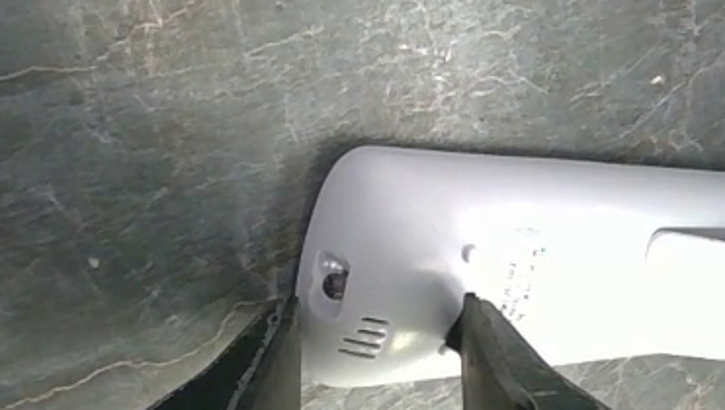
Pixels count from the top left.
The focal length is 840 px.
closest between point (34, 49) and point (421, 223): Point (34, 49)
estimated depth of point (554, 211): 0.160 metres
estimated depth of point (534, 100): 0.171 metres
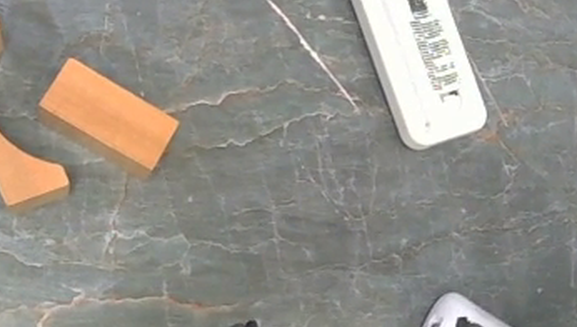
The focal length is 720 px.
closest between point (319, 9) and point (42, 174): Point (42, 174)
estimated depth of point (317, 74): 0.364 metres
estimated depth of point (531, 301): 0.373 metres
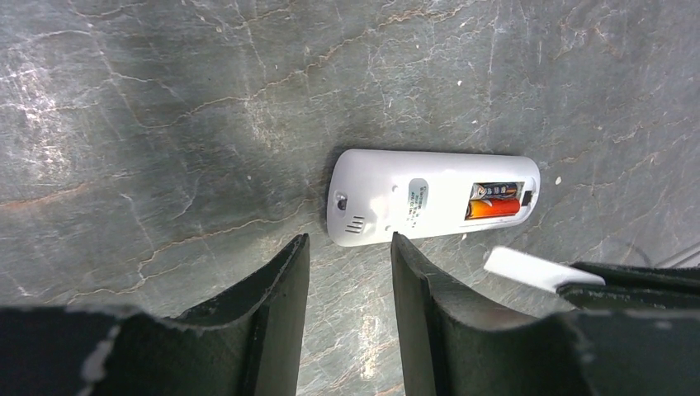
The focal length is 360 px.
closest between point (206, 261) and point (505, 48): Point (206, 261)
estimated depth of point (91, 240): 0.122 metres
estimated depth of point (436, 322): 0.070 metres
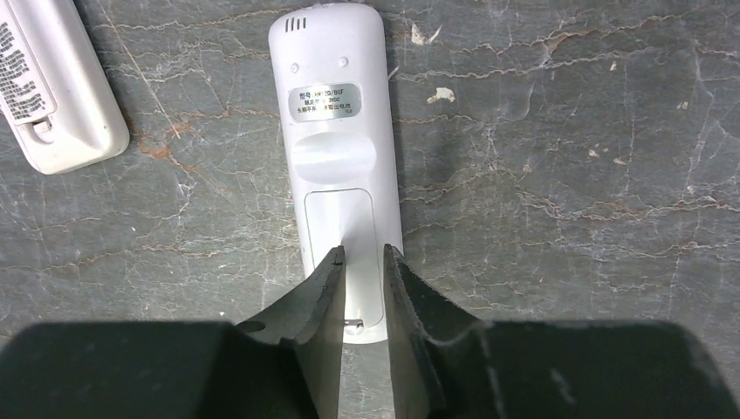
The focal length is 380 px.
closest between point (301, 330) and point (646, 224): Point (301, 330)
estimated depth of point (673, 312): 0.164 metres
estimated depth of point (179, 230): 0.189 metres
